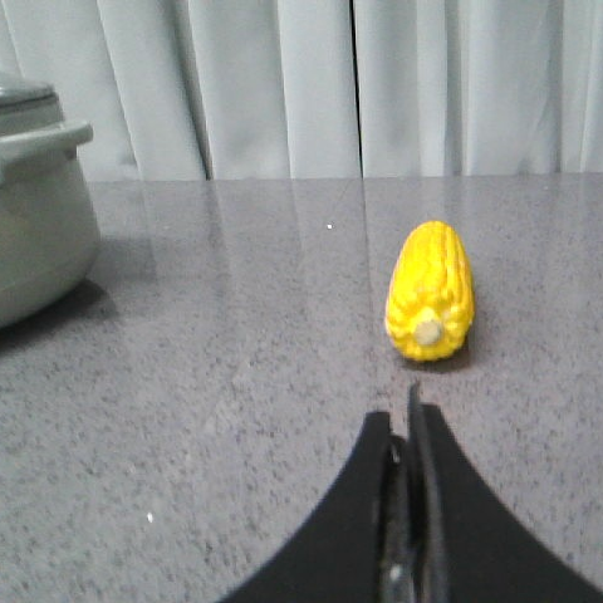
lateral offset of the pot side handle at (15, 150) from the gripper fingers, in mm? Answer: left by 216 mm
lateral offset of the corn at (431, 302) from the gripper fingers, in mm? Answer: right by 16 mm
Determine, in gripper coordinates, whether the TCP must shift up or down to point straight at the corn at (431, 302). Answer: down
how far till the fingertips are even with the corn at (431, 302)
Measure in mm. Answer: 204 mm
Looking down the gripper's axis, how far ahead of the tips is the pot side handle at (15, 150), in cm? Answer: 25.3 cm
